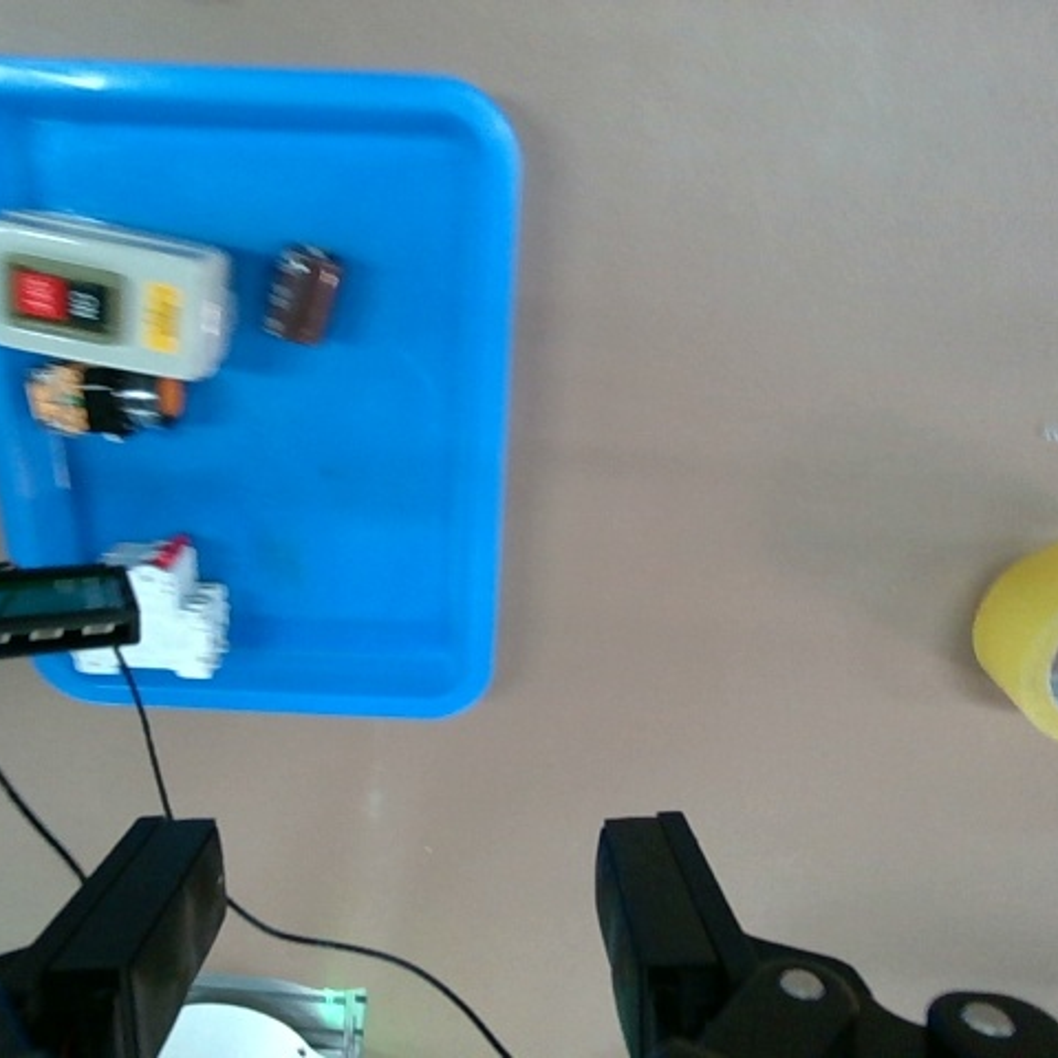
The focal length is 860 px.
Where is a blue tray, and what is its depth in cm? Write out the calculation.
Location: (329, 472)
Endpoints: (194, 705), (223, 69)
Apparent span = sqrt((223 - 194)**2 + (705 - 69)**2) = 637 px
Physical span ~ 32.9 cm
Depth = focal length * physical span / apparent span = 860 * 32.9 / 637 = 44.4 cm
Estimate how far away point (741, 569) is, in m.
0.487
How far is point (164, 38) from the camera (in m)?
0.382
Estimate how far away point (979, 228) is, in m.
0.407
